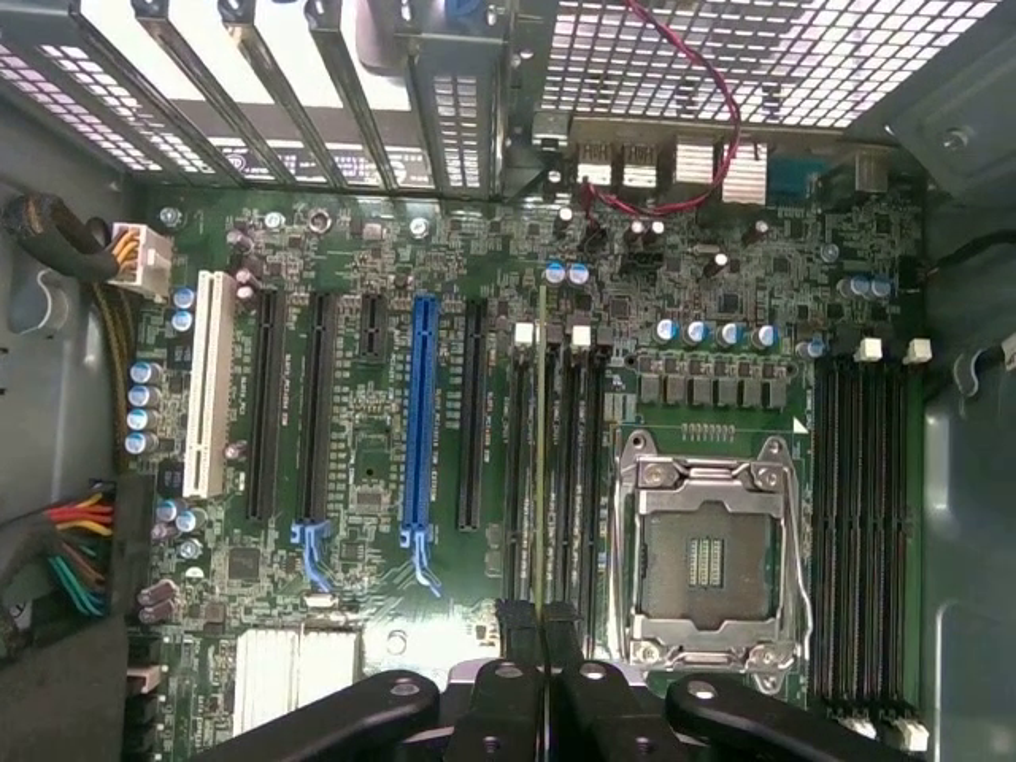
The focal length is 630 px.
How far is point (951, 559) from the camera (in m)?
0.245
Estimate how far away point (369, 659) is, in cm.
24.6
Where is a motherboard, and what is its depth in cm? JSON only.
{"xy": [432, 411], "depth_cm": 25.1}
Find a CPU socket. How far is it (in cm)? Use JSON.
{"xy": [710, 588], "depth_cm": 25.0}
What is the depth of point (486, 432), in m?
0.253
